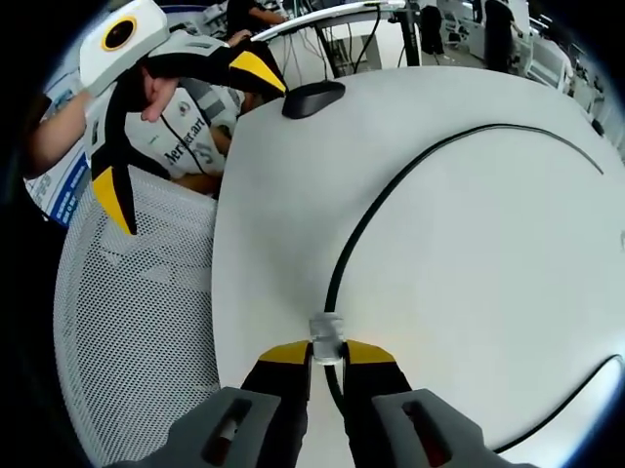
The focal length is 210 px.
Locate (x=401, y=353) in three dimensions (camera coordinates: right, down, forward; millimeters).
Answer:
(52, 71, 111)

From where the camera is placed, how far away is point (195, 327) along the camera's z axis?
16.9cm

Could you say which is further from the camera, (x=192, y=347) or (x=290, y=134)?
(x=290, y=134)

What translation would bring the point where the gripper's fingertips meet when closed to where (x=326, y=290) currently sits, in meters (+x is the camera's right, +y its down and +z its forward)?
(0.000, -0.028, 0.018)

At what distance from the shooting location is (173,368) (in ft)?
0.44

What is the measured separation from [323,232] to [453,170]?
0.13 metres

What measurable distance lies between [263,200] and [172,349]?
0.590 feet

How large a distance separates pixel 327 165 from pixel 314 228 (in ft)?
0.23

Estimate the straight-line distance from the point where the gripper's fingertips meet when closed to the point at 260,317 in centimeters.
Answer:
5.6

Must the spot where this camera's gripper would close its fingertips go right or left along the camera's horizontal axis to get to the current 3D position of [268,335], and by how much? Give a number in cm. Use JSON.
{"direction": "left", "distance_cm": 4.4}

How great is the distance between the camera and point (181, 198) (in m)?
0.20

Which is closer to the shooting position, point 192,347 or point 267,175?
point 192,347

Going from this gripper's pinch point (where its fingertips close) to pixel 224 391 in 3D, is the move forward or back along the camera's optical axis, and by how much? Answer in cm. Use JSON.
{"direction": "back", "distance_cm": 7.5}

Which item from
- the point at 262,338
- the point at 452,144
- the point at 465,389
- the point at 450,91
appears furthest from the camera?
the point at 450,91

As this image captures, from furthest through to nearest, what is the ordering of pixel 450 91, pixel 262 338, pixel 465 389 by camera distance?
pixel 450 91
pixel 262 338
pixel 465 389

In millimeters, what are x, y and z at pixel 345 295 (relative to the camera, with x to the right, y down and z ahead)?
(17, 37, 138)

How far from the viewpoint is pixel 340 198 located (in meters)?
0.17

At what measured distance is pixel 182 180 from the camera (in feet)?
1.43

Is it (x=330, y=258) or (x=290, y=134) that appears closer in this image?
(x=330, y=258)

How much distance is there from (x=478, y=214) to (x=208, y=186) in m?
0.55

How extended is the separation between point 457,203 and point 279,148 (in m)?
0.20

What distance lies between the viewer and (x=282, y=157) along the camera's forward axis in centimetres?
21.9

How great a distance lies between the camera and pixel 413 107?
20.1 cm

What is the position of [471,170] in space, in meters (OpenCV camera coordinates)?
(0.140, -0.067, 0.147)

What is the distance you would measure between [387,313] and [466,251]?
0.243 ft

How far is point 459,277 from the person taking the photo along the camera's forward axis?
11.8 cm

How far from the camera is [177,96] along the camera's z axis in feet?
1.23
